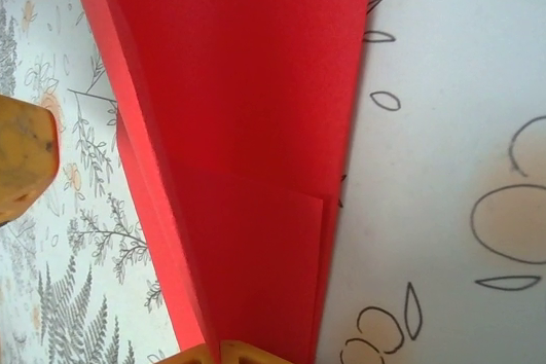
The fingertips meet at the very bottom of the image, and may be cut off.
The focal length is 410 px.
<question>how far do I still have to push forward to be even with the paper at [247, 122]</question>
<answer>approx. 1.8 cm</answer>
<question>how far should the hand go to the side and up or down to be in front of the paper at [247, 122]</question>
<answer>right 0.6 cm, then up 5.1 cm</answer>
